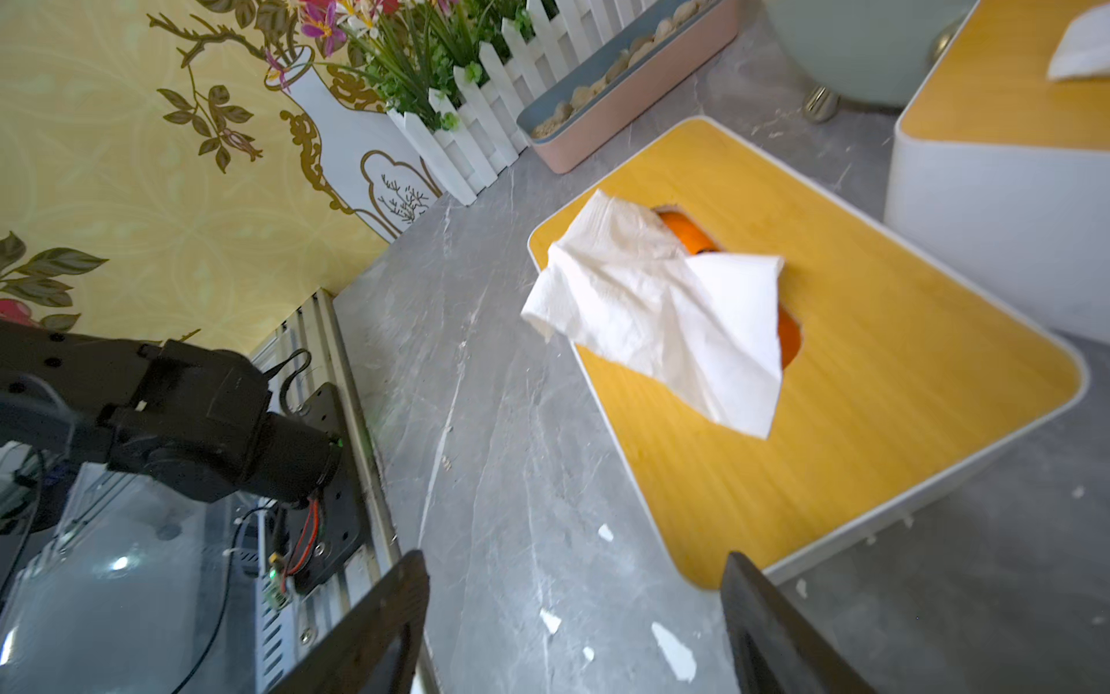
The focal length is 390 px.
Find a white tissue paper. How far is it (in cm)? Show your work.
Location: (676, 314)
Edge pixels: (547, 266), (780, 352)
Apparent span = √((780 − 547)² + (352 − 266)²) = 248 px
True span ≈ 9.7 cm
Distance = focal length × true span ÷ apparent span = 390 × 9.7 ÷ 248 = 15.3 cm
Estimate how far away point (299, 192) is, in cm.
51.0
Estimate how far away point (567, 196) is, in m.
0.422
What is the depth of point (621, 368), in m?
0.175
